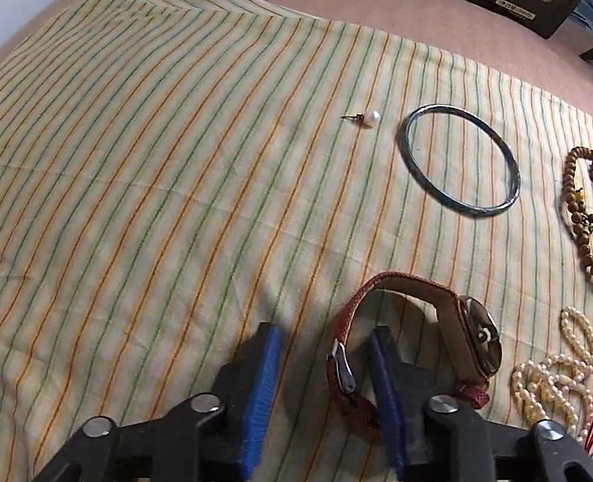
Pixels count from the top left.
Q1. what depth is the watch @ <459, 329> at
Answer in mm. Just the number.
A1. 111

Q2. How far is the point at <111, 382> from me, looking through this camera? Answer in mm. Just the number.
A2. 107

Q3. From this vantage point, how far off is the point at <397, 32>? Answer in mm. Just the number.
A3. 214

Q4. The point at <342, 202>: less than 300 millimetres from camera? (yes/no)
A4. yes

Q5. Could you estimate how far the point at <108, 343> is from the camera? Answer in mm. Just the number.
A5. 113

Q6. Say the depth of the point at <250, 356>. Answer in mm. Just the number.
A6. 97

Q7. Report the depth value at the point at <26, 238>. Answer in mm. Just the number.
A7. 123

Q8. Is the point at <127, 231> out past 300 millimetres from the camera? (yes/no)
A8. no

